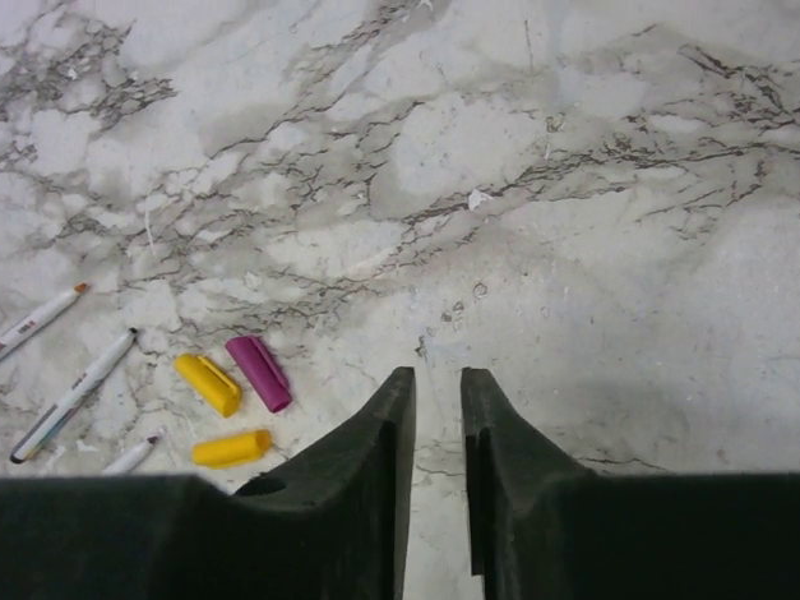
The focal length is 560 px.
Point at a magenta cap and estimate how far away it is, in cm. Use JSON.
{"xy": [245, 347], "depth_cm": 26.2}
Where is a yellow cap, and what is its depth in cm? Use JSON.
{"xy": [197, 369], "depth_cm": 27.4}
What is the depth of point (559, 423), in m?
0.213
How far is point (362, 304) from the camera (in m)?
0.248
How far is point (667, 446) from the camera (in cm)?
19.8
